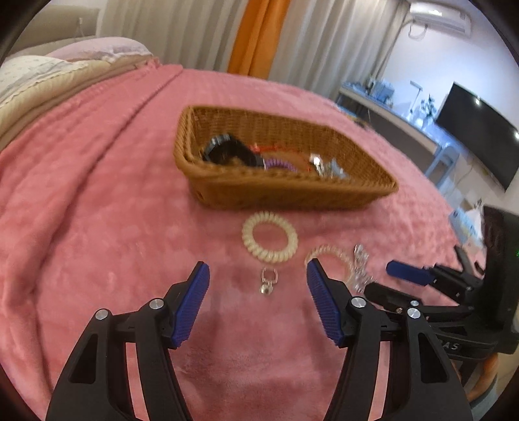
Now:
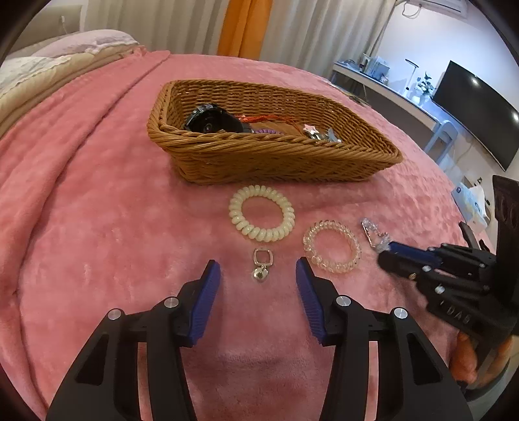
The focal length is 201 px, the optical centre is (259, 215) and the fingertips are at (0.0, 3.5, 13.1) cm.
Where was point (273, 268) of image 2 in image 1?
[278, 285]
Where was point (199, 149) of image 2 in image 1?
[220, 182]
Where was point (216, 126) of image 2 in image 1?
[231, 154]
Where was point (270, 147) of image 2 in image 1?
[280, 182]
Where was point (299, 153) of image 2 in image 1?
[305, 187]
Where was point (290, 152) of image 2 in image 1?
[297, 186]
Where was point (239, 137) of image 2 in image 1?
[254, 173]
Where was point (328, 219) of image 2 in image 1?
[327, 244]
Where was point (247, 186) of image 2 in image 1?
[258, 212]
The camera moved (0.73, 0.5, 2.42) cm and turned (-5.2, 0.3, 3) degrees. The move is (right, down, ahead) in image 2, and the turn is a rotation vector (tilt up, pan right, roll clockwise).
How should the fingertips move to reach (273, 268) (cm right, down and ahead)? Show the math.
In image 1: (278, 285)
Lens distortion: small
With the camera's turn undone = (278, 285) rotated by (5.2, -0.3, -3) degrees = (280, 264)
Disparity in x = 280 - 273 = 7 px, too small to triangulate
Depth ≈ 13.6 cm
Right of the camera = (x - centre x) * depth / focal length = (273 - 259) * 13.6 / 201 = 0.9 cm
Down from the camera = (y - centre y) * depth / focal length = (268 - 215) * 13.6 / 201 = 3.6 cm
From the fingertips = (right, down, depth) - fingertips = (0.9, 3.6, 13.6) - (0.0, 3.5, 13.1) = (0.9, 0.1, 0.5) cm
Is that point where the fingertips would close? yes
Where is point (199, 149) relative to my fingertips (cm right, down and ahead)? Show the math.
In image 1: (220, 182)
Lens distortion: too large to triangulate
Depth ≈ 11.3 cm
Right of the camera ≈ -3.6 cm
Down from the camera ≈ -4.0 cm
From the fingertips = (right, down, depth) - fingertips = (-3.6, -4.0, 11.3) - (0.0, 3.5, 13.1) = (-3.6, -7.5, -1.8) cm
Is that point where the fingertips would close? no
